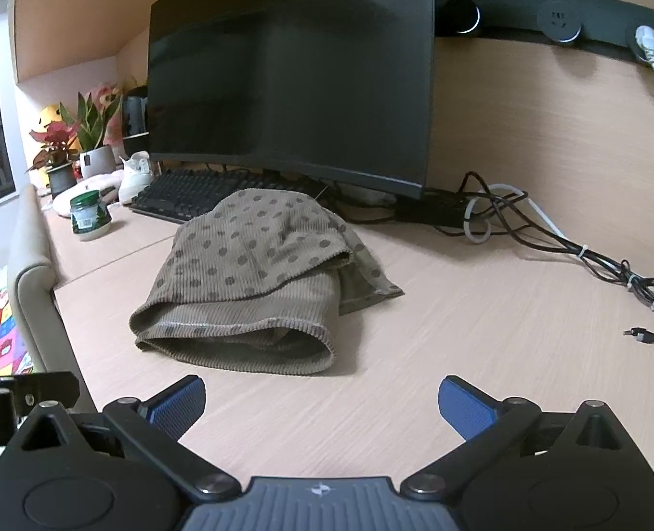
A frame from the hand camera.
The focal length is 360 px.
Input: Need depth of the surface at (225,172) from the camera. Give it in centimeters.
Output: Depth: 60.5 cm.
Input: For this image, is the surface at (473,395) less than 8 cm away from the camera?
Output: no
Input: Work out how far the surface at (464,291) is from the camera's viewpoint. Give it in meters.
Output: It's about 0.358 m away.
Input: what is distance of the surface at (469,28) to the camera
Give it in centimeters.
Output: Roughly 38.3 cm.
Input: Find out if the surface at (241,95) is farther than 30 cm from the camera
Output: yes
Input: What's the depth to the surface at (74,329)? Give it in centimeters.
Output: Approximately 32.4 cm.
